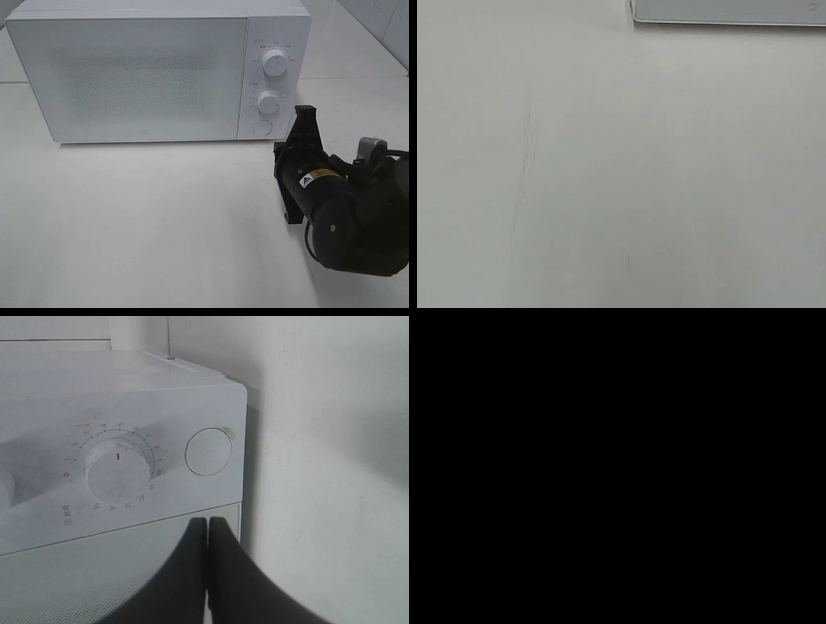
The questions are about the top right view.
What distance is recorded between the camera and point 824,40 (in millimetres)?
527

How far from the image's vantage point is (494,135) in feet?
1.460

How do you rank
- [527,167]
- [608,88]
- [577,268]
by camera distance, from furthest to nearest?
1. [608,88]
2. [527,167]
3. [577,268]

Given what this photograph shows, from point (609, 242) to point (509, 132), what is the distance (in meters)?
0.128

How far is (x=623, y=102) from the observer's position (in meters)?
0.471

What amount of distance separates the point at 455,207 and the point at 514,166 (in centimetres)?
5.4

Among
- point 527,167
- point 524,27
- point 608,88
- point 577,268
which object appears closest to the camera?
point 577,268

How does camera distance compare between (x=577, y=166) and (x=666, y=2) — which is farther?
(x=666, y=2)

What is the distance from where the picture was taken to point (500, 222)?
399mm

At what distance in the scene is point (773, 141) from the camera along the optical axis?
45.1cm

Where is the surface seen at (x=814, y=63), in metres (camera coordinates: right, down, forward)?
(0.185, -0.087, 0.508)

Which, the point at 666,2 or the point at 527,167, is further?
the point at 666,2

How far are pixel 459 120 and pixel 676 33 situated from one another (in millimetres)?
224

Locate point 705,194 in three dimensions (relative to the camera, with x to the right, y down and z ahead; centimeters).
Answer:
(6.5, 3.1, 41.9)

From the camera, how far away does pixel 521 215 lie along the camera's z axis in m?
0.403

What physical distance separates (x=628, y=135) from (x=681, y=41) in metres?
0.127

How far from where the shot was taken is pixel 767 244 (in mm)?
397

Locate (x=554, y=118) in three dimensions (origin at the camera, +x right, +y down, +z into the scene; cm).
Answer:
(-5.7, -3.0, 45.8)

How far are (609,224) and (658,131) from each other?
0.317 feet

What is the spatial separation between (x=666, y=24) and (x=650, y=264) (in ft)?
0.841

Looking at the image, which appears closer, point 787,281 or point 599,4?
point 787,281

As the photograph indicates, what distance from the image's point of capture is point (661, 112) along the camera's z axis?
466 millimetres

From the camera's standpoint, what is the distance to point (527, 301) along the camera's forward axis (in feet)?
1.202
